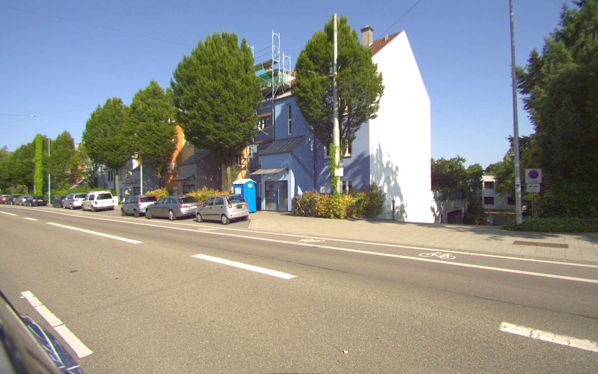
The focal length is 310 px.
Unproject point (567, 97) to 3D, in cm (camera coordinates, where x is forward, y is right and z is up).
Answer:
(1189, 1045, 328)

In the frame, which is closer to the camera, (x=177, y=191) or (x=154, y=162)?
(x=154, y=162)

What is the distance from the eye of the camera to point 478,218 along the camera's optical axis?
123 feet

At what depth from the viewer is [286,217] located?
1804 centimetres

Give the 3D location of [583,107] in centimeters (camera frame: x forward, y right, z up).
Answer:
(1189, 1105, 291)

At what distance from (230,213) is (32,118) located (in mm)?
15129

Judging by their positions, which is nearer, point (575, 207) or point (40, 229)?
point (575, 207)

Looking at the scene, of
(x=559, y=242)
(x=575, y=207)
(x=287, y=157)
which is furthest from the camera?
(x=287, y=157)

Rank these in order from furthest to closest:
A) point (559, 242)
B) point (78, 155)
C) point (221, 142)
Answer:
point (78, 155)
point (221, 142)
point (559, 242)

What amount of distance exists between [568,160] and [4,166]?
87558mm

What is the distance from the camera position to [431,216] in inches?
1094

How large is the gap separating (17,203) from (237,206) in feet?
167

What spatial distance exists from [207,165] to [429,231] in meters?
21.3

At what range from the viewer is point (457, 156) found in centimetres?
4723

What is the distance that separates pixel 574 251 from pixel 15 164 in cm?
7767

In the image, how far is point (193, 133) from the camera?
22490 millimetres

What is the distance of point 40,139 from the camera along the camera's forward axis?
54823 millimetres

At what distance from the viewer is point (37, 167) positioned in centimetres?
5435

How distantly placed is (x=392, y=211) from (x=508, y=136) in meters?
13.3

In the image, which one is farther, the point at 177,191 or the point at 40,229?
the point at 177,191

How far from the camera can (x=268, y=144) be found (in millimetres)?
24837

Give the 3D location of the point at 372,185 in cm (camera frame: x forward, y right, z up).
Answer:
(1877, 475, 4)

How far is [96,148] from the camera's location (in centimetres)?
3676
